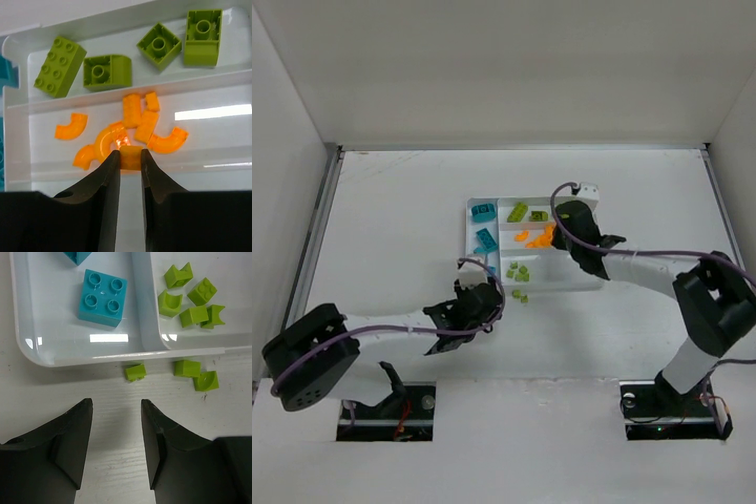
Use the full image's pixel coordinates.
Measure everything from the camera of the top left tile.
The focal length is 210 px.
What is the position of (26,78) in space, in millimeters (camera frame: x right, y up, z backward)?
(-122, 59, -263)

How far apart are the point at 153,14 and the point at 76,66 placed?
10.1 cm

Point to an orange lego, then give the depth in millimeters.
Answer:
[130, 156], 142 millimeters

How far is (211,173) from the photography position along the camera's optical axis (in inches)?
7.69

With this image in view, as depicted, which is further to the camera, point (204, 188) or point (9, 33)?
point (9, 33)

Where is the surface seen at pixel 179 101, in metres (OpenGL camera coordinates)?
(0.055, 0.024, -0.210)

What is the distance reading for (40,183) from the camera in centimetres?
24.7

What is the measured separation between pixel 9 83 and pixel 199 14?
22.0 centimetres

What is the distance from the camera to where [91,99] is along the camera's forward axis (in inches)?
8.63

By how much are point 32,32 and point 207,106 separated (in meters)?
0.200

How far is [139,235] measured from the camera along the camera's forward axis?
8.26 inches

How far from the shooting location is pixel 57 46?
0.230 meters

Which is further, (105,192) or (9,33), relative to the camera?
(9,33)

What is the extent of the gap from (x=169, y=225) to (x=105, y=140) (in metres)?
0.185

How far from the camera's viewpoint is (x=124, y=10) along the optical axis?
203 mm

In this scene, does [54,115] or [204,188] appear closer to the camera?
[204,188]

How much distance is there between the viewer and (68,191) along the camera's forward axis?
0.260 feet

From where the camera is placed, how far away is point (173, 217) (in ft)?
0.103
